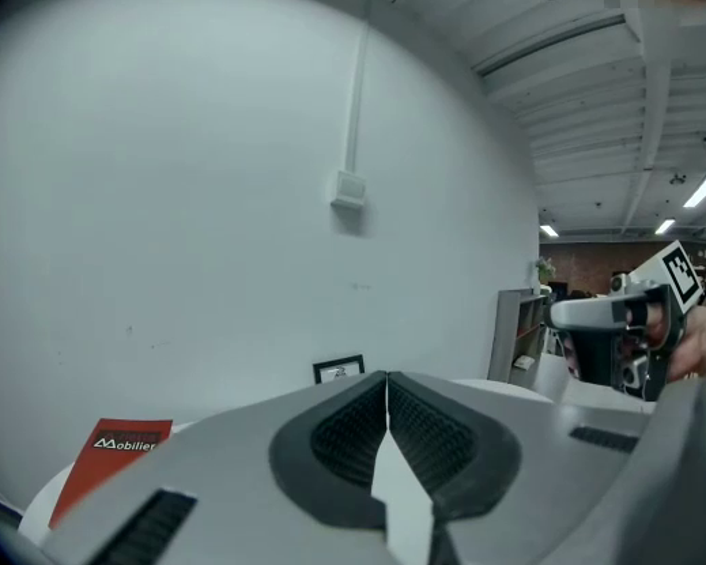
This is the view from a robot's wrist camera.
What's the distance from my viewpoint to point (244, 304) (cm)? No need to be exact. Return JSON.
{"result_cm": 46}
Need the farther of point (453, 394) and point (225, 312) from the camera. Return JSON.
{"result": "point (225, 312)"}
Which is the more distant of point (499, 184) and point (561, 211)? Return JSON.
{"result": "point (561, 211)"}
What distance separates point (475, 279) from the camera (cm)? No need to be exact. Return JSON.
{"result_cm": 90}
Find the distance between point (333, 292) and the camera. I need it in cm. No need to be exact. Return JSON.
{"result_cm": 57}
Calculate the distance from point (333, 292) to point (225, 312). I need it in cm. No need to be exact. Return JSON.
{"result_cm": 28}
